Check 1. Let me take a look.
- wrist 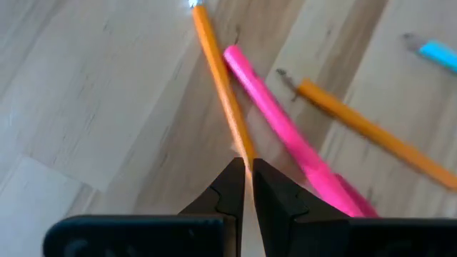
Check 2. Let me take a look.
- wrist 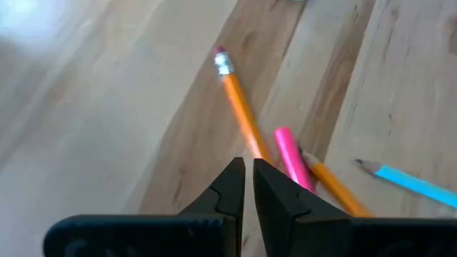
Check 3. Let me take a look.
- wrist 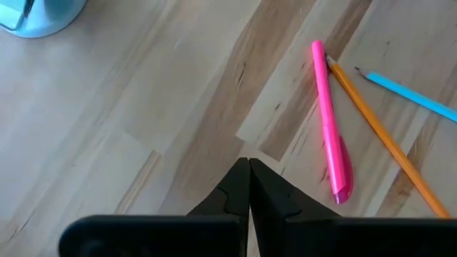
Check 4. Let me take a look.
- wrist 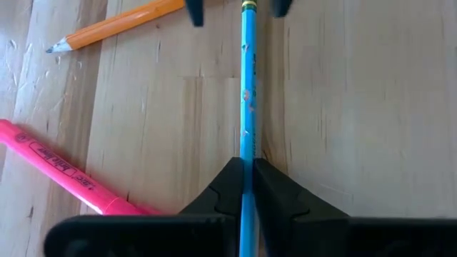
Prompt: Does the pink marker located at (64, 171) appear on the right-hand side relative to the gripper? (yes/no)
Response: no

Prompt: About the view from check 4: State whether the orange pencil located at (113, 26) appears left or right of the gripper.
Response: Left, as far as I can tell.

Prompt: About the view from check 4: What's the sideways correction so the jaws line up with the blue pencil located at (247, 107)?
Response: Maybe 0.003 meters to the left.

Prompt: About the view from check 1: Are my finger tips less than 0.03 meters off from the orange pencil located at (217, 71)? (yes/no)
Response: no

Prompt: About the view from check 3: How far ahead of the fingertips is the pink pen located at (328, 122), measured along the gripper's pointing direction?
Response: Looks like 0.090 meters.

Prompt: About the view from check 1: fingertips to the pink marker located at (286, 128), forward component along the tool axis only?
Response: 0.014 meters forward.

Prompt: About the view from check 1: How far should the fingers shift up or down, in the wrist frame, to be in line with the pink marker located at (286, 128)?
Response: Move 0.017 meters up.

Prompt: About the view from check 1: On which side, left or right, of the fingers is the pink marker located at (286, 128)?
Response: Going by the photo, right.

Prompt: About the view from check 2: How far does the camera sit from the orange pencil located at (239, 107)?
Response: Roughly 0.134 meters from the viewpoint.

